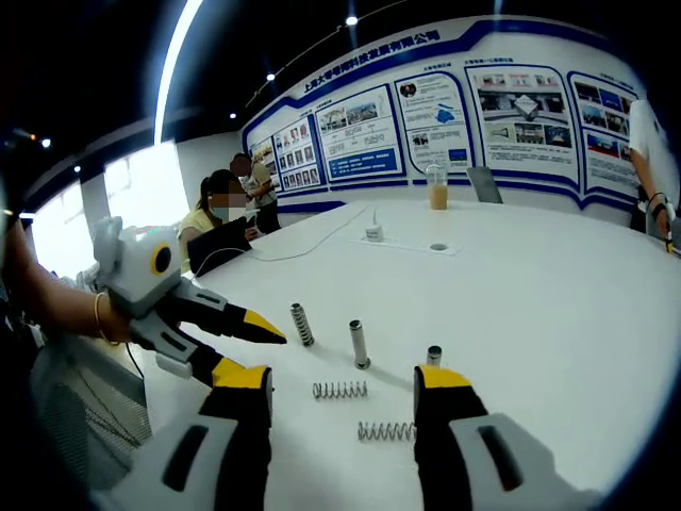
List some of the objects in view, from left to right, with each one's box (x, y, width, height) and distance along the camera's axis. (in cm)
black laptop: [187, 217, 64, 60], 65.4 cm
metal spring: [290, 303, 25, 43], 24.7 cm
metal spring: [313, 381, 55, 18], 19.3 cm
metal spring: [358, 422, 58, 19], 14.1 cm
white power adapter: [365, 224, 19, 19], 55.2 cm
grey mesh chair: [466, 166, 36, 37], 97.8 cm

